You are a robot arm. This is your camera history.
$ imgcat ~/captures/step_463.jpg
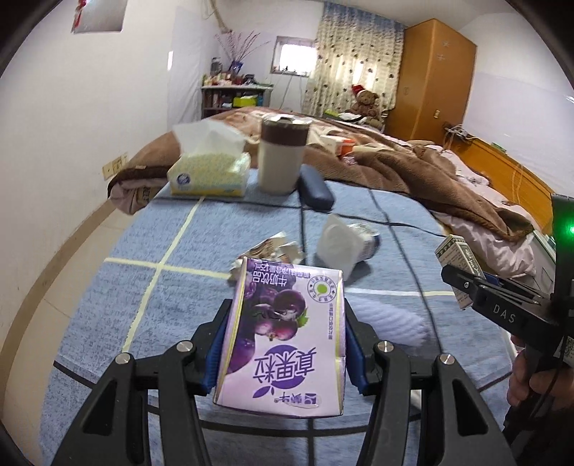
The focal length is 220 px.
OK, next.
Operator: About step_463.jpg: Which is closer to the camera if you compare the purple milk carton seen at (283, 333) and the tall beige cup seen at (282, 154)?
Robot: The purple milk carton.
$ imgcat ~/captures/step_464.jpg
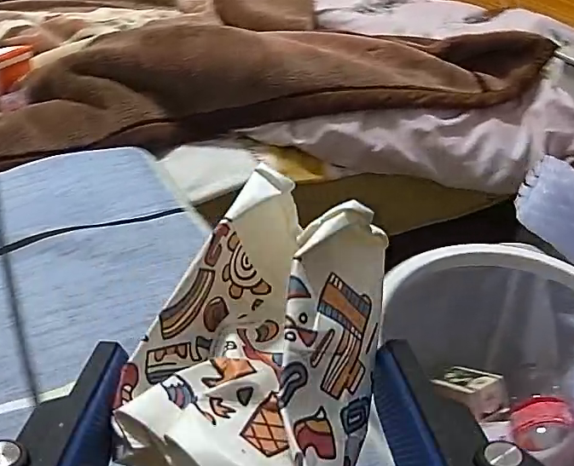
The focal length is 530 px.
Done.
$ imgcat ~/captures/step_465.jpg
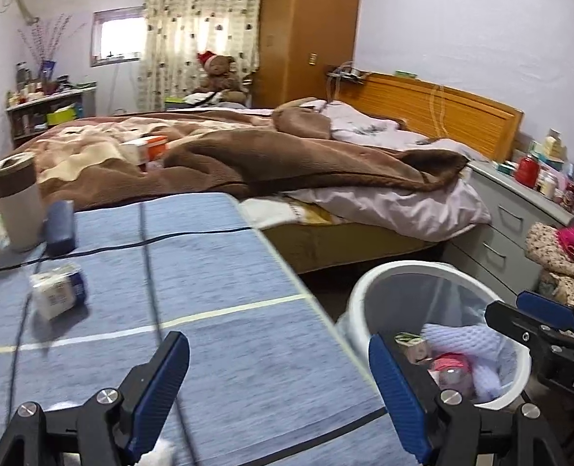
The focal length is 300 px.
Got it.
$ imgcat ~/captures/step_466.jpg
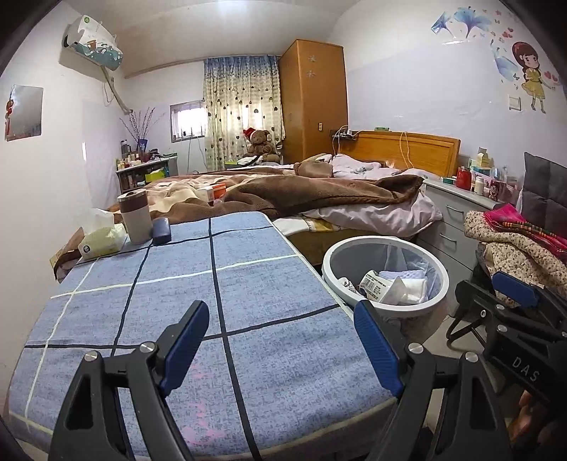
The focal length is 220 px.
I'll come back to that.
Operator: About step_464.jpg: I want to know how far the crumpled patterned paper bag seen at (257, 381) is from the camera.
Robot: 9.5 cm.
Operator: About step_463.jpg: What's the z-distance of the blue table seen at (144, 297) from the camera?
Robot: 18.8 cm.
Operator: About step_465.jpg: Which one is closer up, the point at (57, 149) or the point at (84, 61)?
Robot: The point at (57, 149).
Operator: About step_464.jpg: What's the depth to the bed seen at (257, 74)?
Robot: 73.9 cm.
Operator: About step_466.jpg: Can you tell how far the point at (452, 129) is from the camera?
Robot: 92.5 cm.
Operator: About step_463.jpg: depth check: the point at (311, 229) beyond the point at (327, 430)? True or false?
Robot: True.
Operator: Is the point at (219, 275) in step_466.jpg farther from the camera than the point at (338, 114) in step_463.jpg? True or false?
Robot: False.
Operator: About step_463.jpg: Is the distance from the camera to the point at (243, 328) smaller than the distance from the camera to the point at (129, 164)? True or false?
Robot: True.
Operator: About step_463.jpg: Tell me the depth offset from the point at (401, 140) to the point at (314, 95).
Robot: 56.8 cm.
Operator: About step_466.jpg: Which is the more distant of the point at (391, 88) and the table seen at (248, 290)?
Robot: The point at (391, 88).
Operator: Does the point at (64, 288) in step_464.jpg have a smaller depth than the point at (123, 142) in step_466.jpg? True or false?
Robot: True.
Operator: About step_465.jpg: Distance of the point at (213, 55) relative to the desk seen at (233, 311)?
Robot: 263.5 cm.
